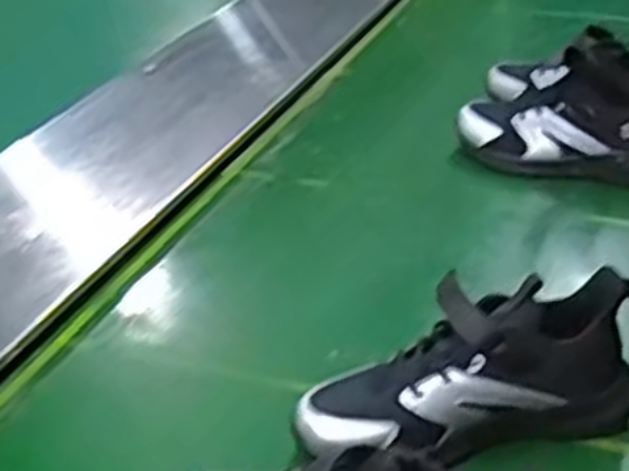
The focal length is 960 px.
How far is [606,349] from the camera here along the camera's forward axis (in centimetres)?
68.2

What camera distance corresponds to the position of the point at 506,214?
101.4 centimetres

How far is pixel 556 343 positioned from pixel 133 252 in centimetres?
44.4

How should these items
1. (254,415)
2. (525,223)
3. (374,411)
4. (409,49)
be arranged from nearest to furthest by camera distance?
(374,411) → (254,415) → (525,223) → (409,49)

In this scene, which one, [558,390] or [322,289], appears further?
[322,289]

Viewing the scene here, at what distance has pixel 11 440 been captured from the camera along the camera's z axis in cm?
75.0

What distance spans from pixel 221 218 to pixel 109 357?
21.5cm

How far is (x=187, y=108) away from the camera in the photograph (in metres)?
1.188

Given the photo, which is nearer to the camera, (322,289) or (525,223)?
(322,289)

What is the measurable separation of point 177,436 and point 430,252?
0.299 metres

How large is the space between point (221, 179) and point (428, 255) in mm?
297

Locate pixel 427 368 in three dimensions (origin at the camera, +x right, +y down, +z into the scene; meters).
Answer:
(0.077, 0.091, 0.655)

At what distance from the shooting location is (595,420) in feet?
2.240

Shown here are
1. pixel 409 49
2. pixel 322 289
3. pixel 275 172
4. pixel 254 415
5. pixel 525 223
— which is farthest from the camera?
pixel 409 49

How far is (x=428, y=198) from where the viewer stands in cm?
100.9

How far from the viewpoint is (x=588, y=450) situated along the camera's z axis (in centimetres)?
67.2

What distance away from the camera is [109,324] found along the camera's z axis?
33.38 inches

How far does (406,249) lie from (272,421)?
245 mm

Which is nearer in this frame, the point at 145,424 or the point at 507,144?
the point at 145,424

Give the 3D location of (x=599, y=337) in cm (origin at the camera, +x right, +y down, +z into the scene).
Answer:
(20.5, 7.4, 67.7)

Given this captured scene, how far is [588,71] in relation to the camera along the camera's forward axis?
1.030 m

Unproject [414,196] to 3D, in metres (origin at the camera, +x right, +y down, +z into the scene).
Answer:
(0.105, -0.042, 1.014)

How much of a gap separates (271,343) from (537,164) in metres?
0.412
